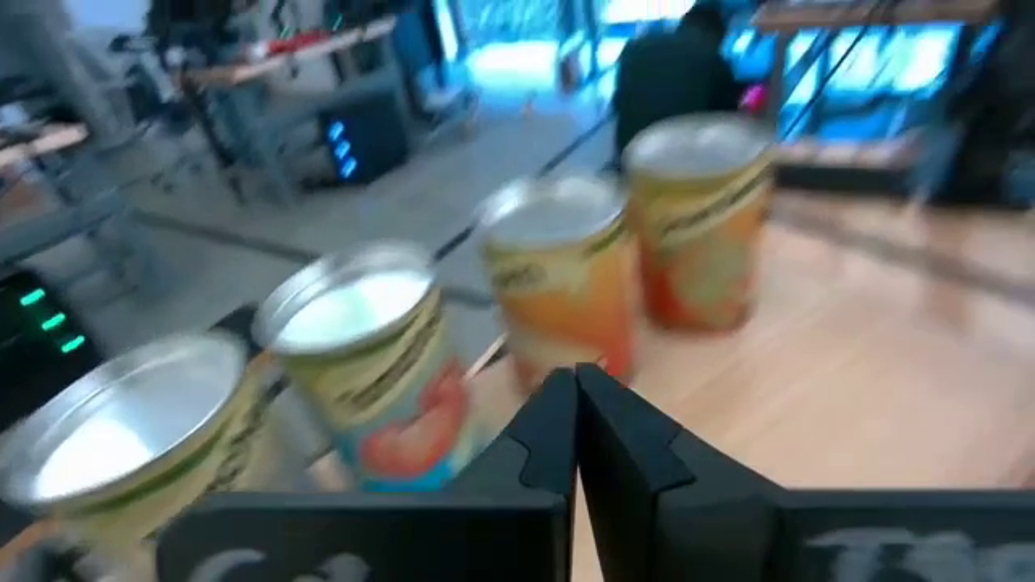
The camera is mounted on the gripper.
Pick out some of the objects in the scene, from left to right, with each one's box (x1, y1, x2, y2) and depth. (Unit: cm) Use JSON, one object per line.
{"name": "yellow tin can", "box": [0, 331, 306, 579], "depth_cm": 15.8}
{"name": "wooden desk", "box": [188, 16, 396, 86], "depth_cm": 279.8}
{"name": "yellow tin can", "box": [254, 242, 479, 491], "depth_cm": 17.9}
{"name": "black computer tower", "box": [320, 91, 409, 184], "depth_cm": 347.6}
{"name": "wooden desk", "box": [469, 221, 1035, 488], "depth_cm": 25.5}
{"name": "yellow tin can", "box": [479, 176, 634, 390], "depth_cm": 20.8}
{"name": "yellow tin can", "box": [623, 113, 773, 330], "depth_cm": 23.4}
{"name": "wooden desk", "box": [778, 131, 920, 170], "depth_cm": 73.2}

